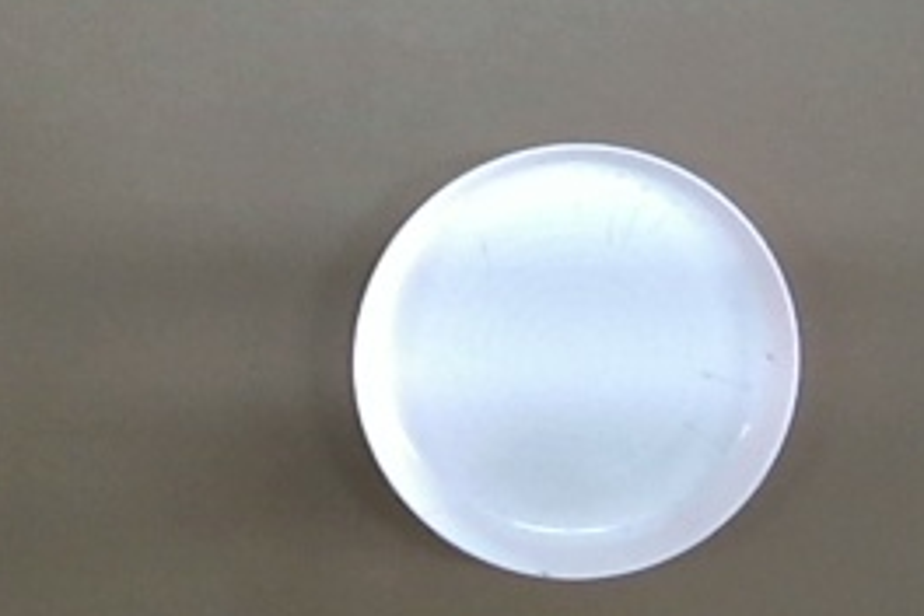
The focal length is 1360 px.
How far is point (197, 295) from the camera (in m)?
0.578
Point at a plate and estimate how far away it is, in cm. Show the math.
Location: (579, 337)
Edges: (355, 362), (799, 362)
Span in the image = 799 - 355 = 444 px
Physical span ≈ 18.5 cm
Depth = focal length * physical span / span in the image = 1360 * 18.5 / 444 = 56.7 cm
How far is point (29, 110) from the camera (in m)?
0.569
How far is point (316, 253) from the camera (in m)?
0.576
